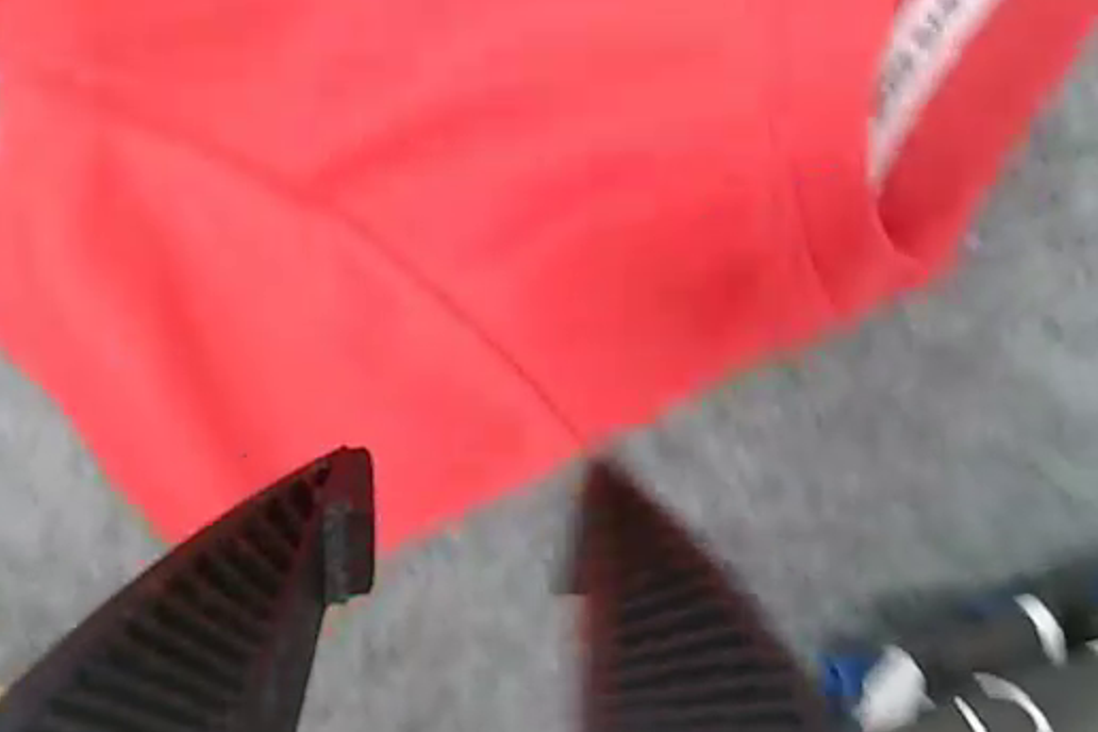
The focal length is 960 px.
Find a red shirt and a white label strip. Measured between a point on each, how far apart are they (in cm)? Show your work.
Red shirt: pixel (441, 130), depth ≈ 19.4 cm
White label strip: pixel (939, 13), depth ≈ 17.9 cm
Difference in the image plane ≈ 9.4 cm
Depth difference = 19.4 − 17.9 = 1.5 cm
Total distance = √(difference in the image plane² + depth difference²) = √(9.4² + 1.5²) = 9.5 cm
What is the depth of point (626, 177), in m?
0.20
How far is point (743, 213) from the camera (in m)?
0.20
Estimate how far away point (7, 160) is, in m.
0.19
